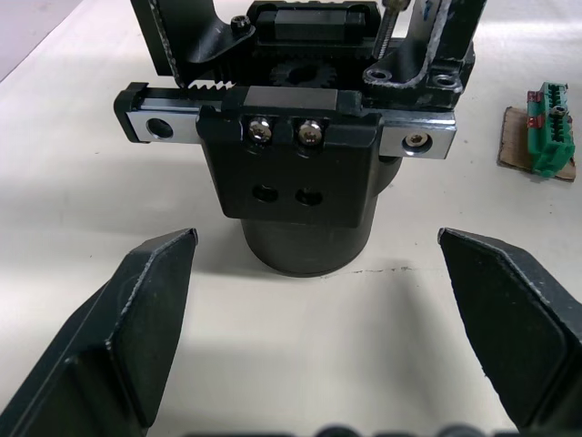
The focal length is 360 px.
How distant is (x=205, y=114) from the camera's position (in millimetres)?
72

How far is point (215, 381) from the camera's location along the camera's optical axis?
0.328 feet

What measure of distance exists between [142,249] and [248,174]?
1.11 inches

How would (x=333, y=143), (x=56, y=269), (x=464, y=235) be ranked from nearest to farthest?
(x=333, y=143) → (x=464, y=235) → (x=56, y=269)

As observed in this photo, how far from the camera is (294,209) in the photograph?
83 millimetres

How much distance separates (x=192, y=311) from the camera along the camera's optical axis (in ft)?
0.373

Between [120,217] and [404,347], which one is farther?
[120,217]

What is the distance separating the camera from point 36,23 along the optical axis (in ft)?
0.876

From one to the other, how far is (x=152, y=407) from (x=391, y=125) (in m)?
0.073

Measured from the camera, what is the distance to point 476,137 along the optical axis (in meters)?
0.157

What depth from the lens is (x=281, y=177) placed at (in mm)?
76

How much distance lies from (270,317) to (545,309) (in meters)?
0.072

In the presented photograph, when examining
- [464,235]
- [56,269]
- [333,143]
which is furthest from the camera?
[56,269]

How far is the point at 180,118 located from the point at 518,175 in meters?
0.131

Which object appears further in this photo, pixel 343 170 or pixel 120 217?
pixel 120 217

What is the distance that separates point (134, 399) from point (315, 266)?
0.064 m

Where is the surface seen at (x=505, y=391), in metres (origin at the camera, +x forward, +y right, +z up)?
(0.072, 0.043, -0.035)

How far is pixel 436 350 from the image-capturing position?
102mm

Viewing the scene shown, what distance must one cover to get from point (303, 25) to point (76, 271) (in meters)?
0.108

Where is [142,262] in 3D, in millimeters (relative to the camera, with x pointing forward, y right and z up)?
(72, -30, -9)

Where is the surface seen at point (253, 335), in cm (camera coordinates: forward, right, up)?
(10.8, -1.1, -3.5)

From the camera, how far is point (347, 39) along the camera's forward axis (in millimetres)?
92
